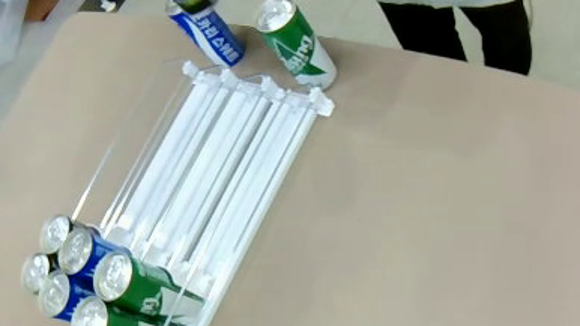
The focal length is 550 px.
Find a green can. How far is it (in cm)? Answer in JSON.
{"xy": [283, 27], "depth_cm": 56.7}
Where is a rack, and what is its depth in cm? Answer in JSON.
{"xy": [190, 205], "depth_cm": 69.7}
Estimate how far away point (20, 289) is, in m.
0.814
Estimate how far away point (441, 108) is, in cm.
59.3
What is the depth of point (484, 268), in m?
0.515
